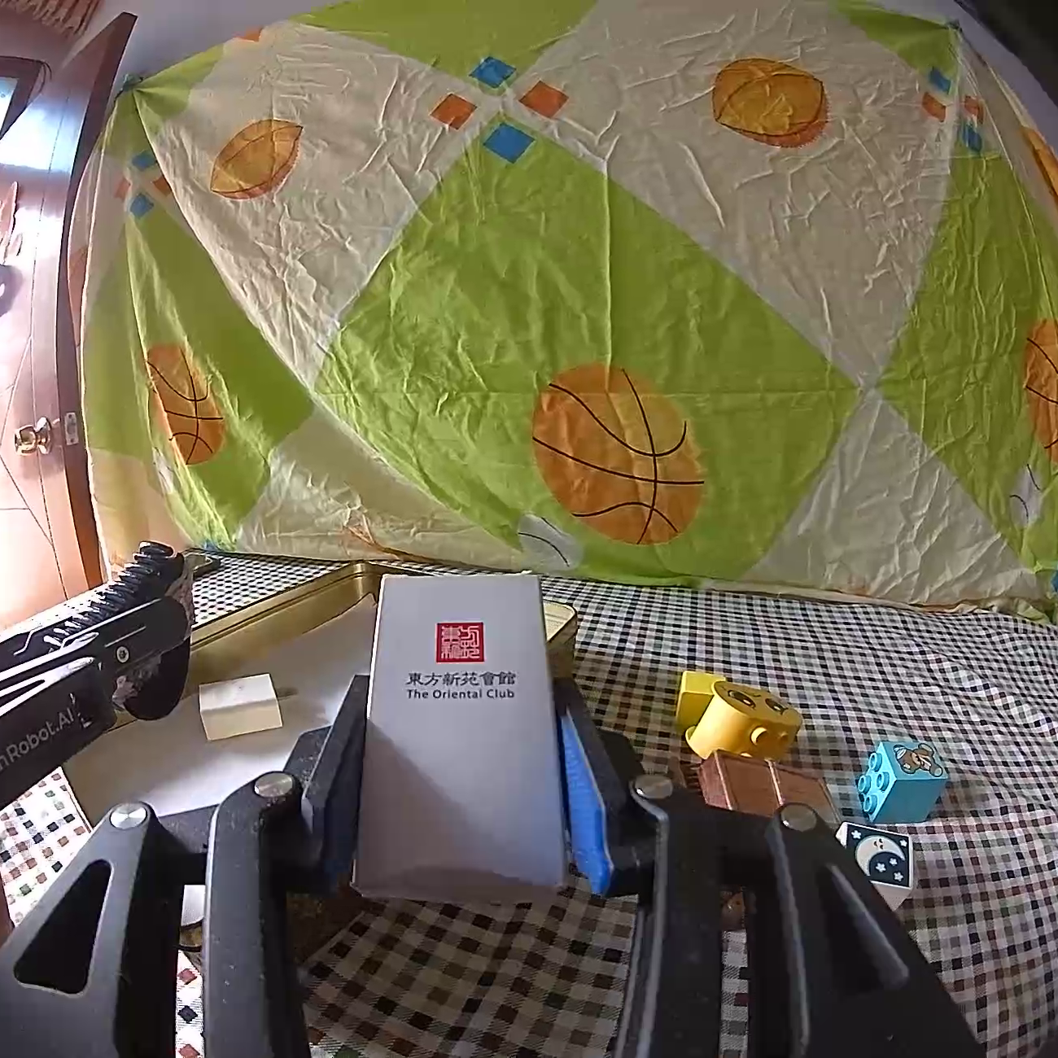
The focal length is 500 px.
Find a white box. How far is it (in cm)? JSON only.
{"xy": [461, 795], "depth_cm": 9.0}
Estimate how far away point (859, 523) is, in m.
0.350
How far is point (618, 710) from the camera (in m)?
0.285
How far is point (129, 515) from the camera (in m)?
0.638
